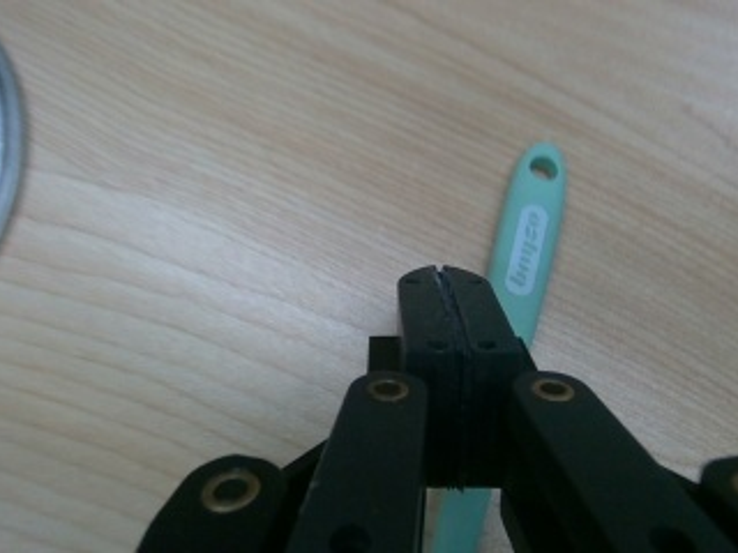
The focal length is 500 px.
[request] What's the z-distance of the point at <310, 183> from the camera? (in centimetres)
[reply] The camera is 13.6 centimetres from the point at <310, 183>.
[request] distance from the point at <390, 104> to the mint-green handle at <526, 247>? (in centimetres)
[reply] It comes to 5.7 centimetres.
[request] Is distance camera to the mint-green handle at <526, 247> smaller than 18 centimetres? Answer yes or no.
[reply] yes
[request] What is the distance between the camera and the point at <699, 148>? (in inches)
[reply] The depth is 5.5 inches.
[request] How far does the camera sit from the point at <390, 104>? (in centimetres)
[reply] Roughly 14.3 centimetres from the viewpoint.
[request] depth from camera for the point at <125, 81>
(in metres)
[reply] I'd say 0.144 metres.
